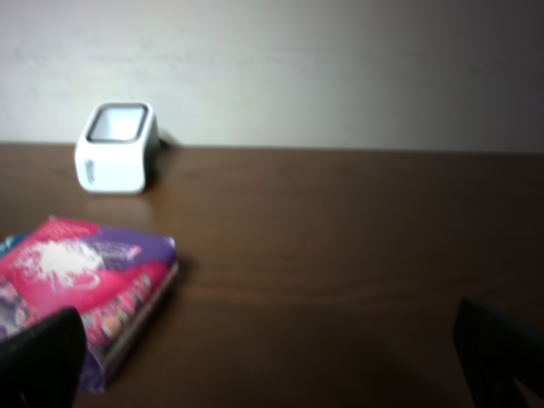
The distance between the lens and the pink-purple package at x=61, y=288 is 10 inches.
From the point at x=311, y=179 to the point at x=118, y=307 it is 13 inches.
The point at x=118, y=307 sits 10 inches from the camera.
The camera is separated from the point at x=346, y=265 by 15 inches.
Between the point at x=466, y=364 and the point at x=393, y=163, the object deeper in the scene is the point at x=393, y=163.
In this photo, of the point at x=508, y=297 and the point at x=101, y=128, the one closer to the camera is the point at x=508, y=297.
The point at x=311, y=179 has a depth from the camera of 21 inches.
